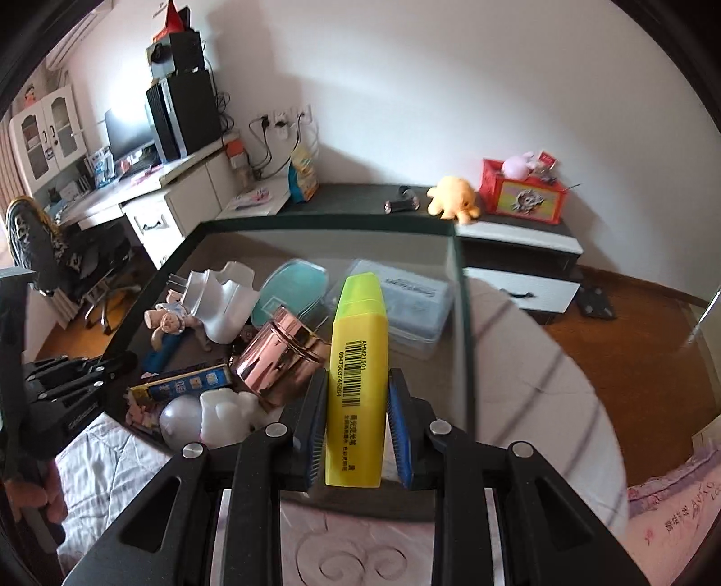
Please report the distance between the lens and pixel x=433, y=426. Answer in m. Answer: 0.077 m, roughly.
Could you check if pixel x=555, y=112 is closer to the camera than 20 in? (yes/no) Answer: No.
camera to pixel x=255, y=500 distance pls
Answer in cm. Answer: It's roughly 4.9 cm from the lens.
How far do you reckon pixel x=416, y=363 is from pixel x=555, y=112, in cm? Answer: 125.5 cm
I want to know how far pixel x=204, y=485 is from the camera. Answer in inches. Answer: Close to 2.2 in.
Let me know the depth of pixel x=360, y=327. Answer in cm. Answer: I'd estimate 11.7 cm.
